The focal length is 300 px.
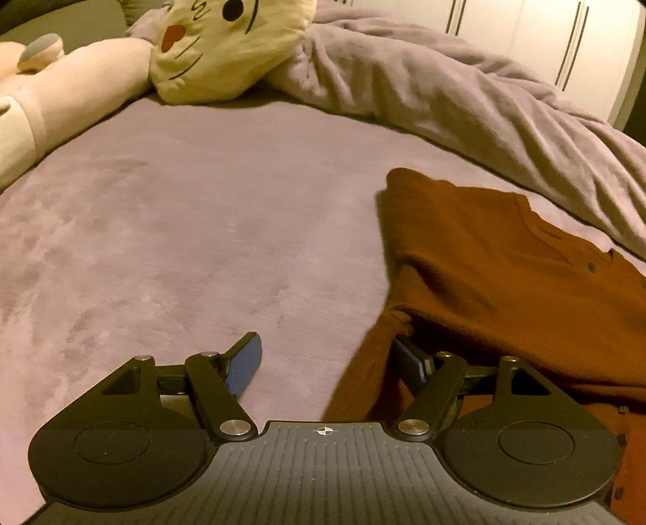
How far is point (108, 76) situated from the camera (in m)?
0.294

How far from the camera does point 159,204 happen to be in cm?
22.3

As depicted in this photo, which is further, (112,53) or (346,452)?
(112,53)

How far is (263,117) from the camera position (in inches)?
14.29

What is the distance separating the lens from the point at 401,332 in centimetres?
14.7

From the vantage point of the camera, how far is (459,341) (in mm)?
144

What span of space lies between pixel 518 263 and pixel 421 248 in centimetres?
10.5

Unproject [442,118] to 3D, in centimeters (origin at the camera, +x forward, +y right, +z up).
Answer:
(35.5, 16.2, 20.3)

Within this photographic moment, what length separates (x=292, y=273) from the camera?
0.642 ft

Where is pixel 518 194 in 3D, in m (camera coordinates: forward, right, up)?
(0.291, 0.226, 0.084)

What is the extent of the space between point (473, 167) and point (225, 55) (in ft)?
1.219

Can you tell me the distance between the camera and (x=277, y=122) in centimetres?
35.5

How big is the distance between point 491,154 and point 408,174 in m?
0.204

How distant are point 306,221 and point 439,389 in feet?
0.581

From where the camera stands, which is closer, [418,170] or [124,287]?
[124,287]

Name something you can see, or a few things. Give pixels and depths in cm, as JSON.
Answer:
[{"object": "yellow plush cat", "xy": [226, 44], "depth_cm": 31.6}, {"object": "rust-brown knit sweater", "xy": [504, 275], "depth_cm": 19.7}, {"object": "mauve bed sheet", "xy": [201, 222], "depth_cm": 21.5}]

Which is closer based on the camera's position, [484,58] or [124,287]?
[124,287]

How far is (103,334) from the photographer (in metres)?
0.139
